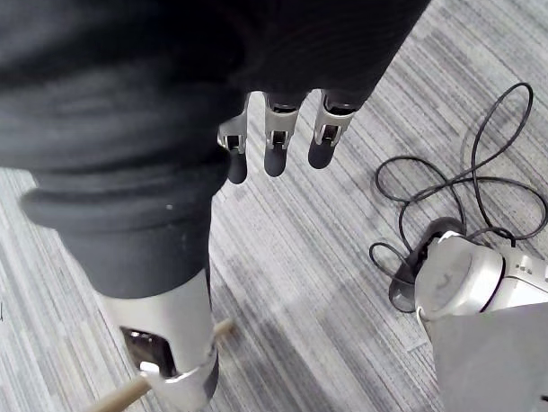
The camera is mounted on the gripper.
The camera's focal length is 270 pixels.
### The surface at (272,291) is less than 100 cm from camera, true? Format: JSON
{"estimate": true}

### What's the depth of the surface at (530,158) in this frame? I need it in cm. Format: JSON
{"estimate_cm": 51.1}

### Compute the norm of the vector from the surface at (489,94) to the surface at (341,291). I need it in cm. Format: JSON
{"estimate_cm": 48.8}

### What's the camera's distance to the surface at (489,94)? I need it in cm. Format: JSON
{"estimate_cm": 54.4}

### What's the distance to the surface at (432,215) from the camera position? I need it in cm. Format: JSON
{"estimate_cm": 54.6}

### 25 cm — is the surface at (341,291) closer than that to the camera? Format: JSON
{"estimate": false}

### What is the depth value of the surface at (268,239)? I need it in cm. Format: JSON
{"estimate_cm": 63.2}

### What depth would a depth sensor at the camera report for the surface at (331,371)? I need it in cm. Format: JSON
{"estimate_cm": 55.7}

